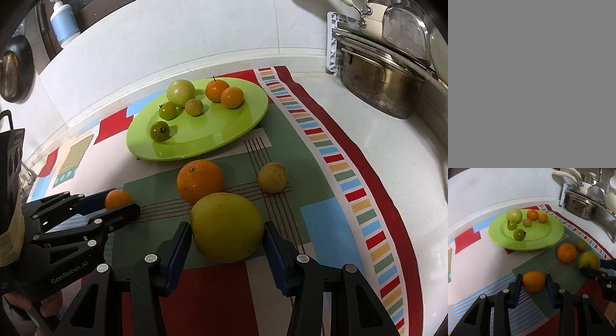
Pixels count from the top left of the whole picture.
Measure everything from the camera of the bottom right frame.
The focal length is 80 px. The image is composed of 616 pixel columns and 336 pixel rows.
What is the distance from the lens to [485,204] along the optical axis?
8.59 inches

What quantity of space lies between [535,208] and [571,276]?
30.6 centimetres

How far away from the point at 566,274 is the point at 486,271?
0.160 m

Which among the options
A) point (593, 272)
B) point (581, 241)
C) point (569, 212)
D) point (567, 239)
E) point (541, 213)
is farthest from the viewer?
point (569, 212)

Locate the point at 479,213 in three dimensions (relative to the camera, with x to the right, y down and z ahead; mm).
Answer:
(-195, -145, 222)

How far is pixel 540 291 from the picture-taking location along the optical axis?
0.120 m

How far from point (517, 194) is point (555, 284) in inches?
13.60

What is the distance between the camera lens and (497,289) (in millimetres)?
117

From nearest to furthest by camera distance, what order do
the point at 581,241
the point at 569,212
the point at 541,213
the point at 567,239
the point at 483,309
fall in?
the point at 483,309 → the point at 581,241 → the point at 567,239 → the point at 541,213 → the point at 569,212

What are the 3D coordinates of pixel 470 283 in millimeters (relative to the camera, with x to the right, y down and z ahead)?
(-125, 61, 117)

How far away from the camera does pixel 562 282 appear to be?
5.14 inches

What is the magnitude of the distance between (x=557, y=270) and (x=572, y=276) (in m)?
0.035

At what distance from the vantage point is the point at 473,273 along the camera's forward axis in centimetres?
13.1

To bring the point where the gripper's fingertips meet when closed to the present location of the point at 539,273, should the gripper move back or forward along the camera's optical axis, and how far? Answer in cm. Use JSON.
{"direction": "back", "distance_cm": 1.9}

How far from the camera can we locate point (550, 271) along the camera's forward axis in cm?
14.6

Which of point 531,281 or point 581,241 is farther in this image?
point 581,241

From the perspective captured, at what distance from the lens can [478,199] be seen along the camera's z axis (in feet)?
0.608

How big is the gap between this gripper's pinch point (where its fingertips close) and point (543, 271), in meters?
0.027

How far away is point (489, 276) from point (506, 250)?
0.224 ft

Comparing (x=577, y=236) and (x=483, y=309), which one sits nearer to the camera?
(x=483, y=309)

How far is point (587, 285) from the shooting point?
124mm

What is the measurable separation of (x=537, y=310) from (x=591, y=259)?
0.127 metres

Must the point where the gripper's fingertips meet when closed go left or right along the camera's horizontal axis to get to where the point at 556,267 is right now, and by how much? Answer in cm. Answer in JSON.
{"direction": "right", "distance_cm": 4.6}

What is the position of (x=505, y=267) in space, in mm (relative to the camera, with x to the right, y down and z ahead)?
(-53, 30, 147)

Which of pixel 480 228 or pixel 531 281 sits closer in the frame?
pixel 531 281

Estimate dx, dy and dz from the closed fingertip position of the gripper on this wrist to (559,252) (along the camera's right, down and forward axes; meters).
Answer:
(0.051, -0.040, 0.020)

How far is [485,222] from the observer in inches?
9.44
